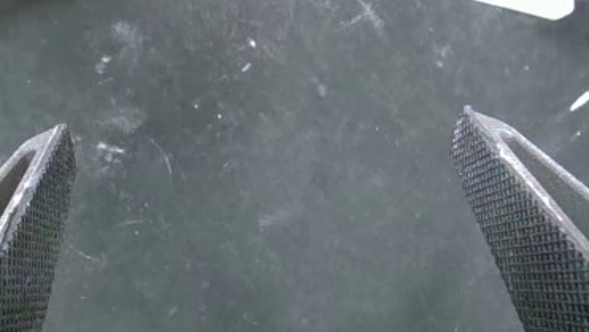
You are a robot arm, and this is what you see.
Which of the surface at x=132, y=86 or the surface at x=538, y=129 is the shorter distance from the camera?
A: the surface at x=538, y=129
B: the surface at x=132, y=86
B: the surface at x=132, y=86
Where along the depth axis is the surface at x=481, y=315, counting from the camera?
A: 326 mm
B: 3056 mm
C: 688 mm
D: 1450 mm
A: 326 mm
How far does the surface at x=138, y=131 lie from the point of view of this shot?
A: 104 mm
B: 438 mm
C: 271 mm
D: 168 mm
C: 271 mm
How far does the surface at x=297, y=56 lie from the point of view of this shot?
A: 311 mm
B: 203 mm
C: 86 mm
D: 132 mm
A: 311 mm
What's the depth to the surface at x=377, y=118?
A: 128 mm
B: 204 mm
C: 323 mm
C: 323 mm
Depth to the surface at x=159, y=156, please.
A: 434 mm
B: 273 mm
B: 273 mm
